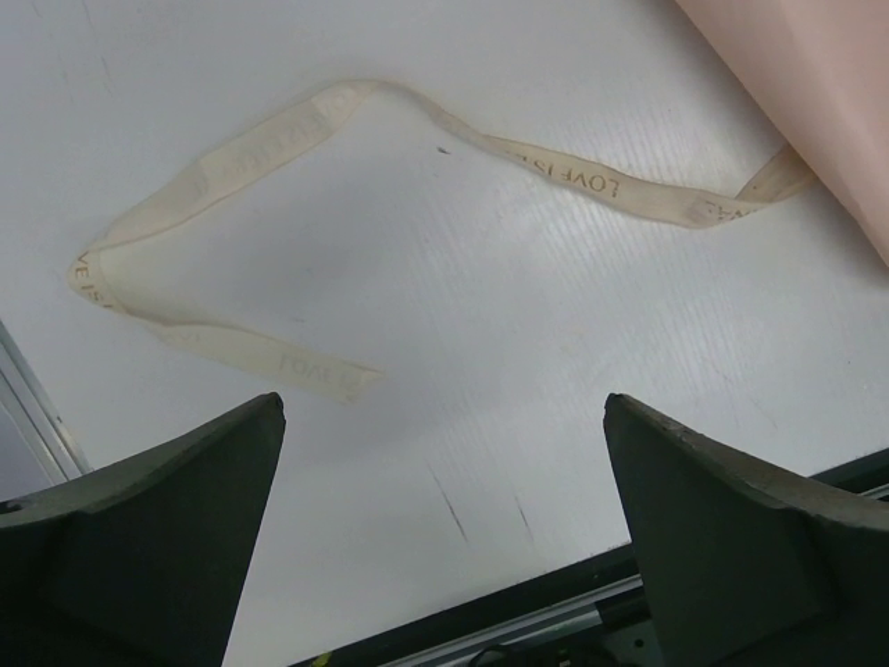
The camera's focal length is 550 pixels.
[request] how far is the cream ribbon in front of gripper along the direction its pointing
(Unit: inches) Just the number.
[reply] 8.1
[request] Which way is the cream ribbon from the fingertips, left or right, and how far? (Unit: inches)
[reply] left by 3.3
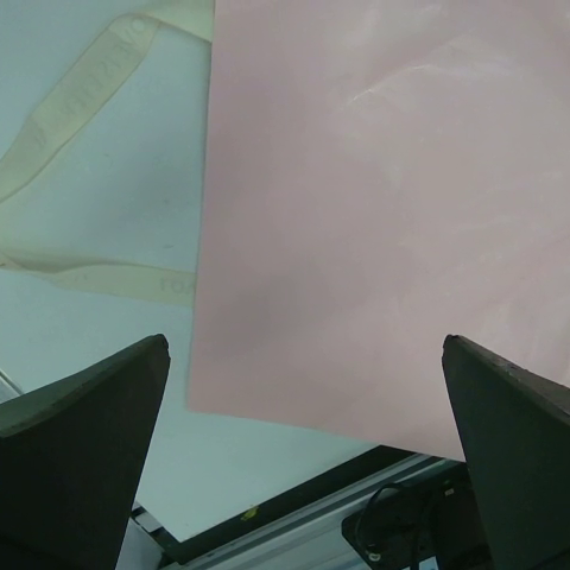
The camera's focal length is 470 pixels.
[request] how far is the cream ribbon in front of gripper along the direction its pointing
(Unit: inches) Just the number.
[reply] 7.6
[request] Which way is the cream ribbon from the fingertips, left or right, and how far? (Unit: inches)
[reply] left by 4.2
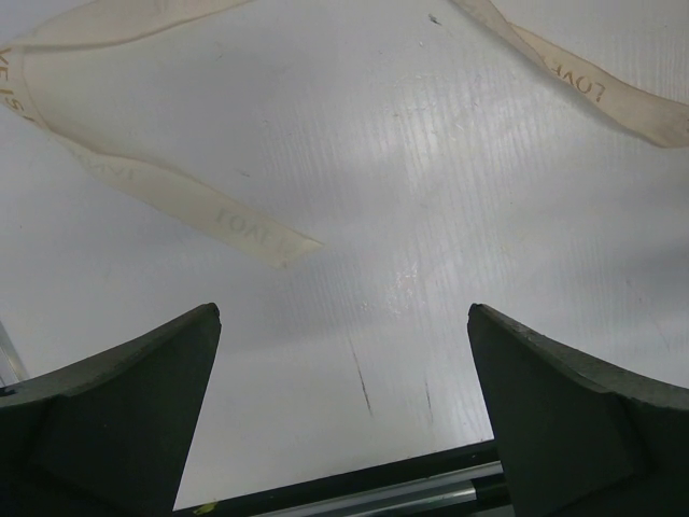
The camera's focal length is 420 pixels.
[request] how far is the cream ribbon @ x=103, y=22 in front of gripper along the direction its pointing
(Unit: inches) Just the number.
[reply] 5.9
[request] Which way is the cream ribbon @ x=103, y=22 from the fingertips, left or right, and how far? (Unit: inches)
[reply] left by 4.9
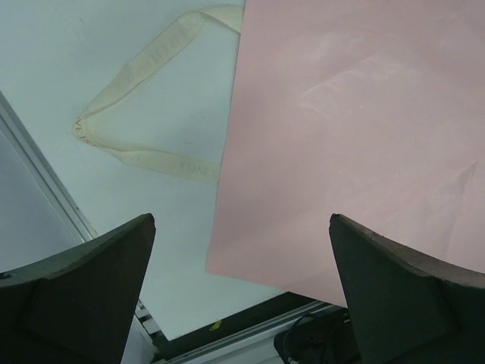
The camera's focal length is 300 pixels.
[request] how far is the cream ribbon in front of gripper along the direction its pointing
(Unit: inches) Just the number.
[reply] 9.4
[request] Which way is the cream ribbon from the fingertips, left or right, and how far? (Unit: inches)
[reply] left by 2.5
